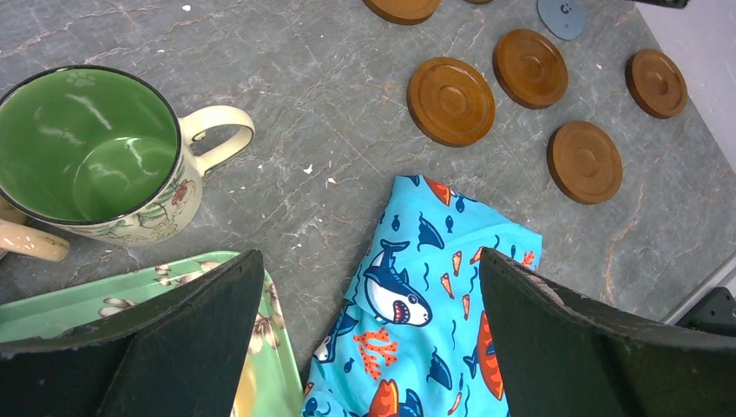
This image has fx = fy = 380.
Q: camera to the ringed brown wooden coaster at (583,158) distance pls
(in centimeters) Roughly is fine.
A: 47
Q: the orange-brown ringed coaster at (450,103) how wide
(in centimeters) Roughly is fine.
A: 11
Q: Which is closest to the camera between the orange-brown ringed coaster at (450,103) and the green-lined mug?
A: green-lined mug
